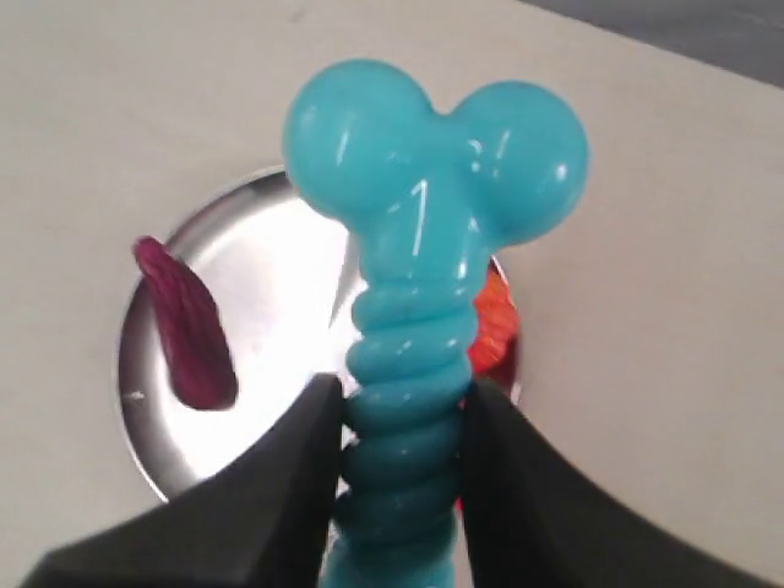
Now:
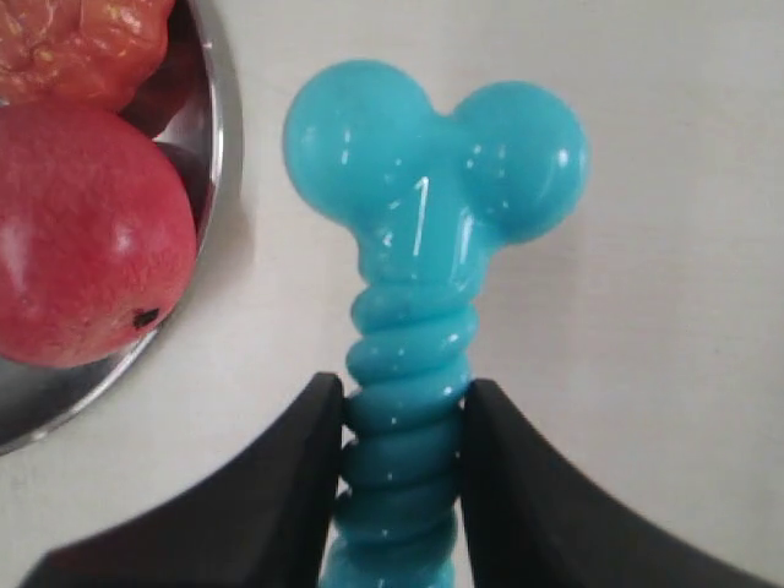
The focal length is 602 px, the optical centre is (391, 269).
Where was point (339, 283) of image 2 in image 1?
hidden
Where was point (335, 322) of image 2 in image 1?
hidden
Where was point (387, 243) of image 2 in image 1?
moved
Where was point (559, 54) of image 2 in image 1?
[719, 420]
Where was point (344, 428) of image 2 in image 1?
moved
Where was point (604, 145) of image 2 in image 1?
[738, 484]
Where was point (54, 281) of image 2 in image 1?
hidden
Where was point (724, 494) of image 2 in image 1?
out of view
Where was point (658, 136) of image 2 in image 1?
[771, 488]
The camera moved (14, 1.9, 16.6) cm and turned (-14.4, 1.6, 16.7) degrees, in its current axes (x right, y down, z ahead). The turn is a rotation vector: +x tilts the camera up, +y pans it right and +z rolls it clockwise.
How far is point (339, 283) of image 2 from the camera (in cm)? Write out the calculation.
Match in image 1: hidden, so can't triangulate
Estimated depth ~ 24.1 cm
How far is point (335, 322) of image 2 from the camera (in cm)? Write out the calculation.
Match in image 1: hidden, so can't triangulate
Estimated depth ~ 24.1 cm
